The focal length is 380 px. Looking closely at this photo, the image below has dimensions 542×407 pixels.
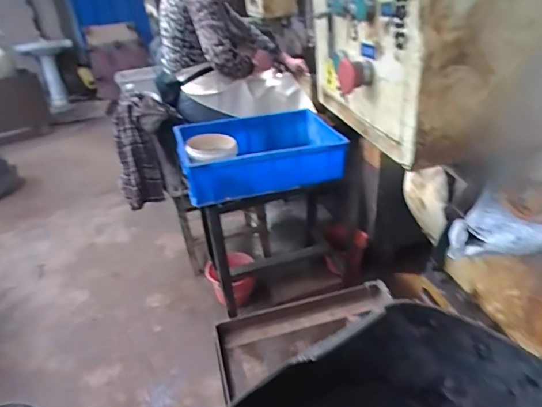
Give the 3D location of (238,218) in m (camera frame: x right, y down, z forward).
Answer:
(-0.201, 0.093, 2.349)

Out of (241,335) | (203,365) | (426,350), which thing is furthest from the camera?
(203,365)

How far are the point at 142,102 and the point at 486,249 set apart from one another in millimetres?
1301

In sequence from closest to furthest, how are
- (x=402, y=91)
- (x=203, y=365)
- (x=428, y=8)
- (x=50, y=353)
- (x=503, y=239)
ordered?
(x=428, y=8) < (x=402, y=91) < (x=503, y=239) < (x=203, y=365) < (x=50, y=353)

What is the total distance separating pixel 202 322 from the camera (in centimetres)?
163.7

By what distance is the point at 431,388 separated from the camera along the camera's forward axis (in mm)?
581

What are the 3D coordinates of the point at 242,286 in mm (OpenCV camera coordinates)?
(-125, 361, 1668)

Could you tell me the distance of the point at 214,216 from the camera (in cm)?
123.3

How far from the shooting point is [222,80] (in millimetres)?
1496

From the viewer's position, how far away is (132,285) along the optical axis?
1.820m

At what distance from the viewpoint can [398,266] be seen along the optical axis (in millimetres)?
1803

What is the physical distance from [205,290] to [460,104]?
173.0 cm

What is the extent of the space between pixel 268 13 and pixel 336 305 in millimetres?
1717

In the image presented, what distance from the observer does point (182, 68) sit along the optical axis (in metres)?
1.507

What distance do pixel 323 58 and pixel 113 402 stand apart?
4.605ft

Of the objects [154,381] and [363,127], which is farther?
[154,381]

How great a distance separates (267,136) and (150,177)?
53.9 centimetres

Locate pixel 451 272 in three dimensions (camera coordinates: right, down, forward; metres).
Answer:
(0.347, 0.134, 0.741)

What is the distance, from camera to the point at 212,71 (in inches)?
58.51

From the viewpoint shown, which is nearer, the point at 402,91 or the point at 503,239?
the point at 402,91

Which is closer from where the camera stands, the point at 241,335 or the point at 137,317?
the point at 241,335

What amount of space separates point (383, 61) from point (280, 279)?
1383mm

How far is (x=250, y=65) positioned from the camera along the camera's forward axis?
5.059 feet
